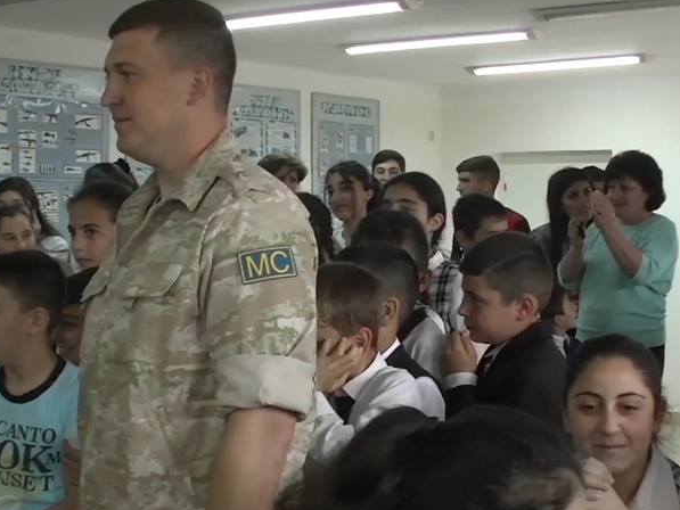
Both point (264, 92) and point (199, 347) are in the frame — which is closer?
point (199, 347)

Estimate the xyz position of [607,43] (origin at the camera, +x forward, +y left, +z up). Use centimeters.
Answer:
(640, -176, 139)

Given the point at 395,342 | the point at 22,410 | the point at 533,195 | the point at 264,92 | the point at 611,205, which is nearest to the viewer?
the point at 22,410

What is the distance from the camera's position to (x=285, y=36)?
6.02 meters

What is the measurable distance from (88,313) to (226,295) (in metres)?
0.33

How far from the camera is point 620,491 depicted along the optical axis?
197 centimetres

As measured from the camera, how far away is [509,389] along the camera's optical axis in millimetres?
2282

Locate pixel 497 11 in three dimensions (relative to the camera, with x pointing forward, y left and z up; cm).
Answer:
(523, -85, 131)

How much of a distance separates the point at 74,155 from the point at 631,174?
3412 millimetres

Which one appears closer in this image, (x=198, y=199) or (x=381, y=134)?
(x=198, y=199)

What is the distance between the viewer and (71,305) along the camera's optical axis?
255cm

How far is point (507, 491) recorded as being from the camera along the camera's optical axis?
2.49ft

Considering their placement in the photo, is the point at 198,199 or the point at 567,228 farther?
the point at 567,228

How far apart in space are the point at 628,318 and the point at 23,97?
143 inches

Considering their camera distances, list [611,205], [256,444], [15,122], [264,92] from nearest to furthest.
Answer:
[256,444]
[611,205]
[15,122]
[264,92]

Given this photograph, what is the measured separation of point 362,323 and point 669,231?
87.3 inches

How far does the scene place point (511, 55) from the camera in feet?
22.6

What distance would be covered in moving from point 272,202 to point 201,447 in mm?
358

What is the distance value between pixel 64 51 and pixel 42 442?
424 cm

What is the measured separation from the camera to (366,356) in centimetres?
230

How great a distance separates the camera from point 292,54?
6.74 m

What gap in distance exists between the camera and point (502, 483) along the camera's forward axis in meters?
0.76

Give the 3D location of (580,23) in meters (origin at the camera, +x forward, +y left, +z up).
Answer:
(5.65, -1.40, 1.35)
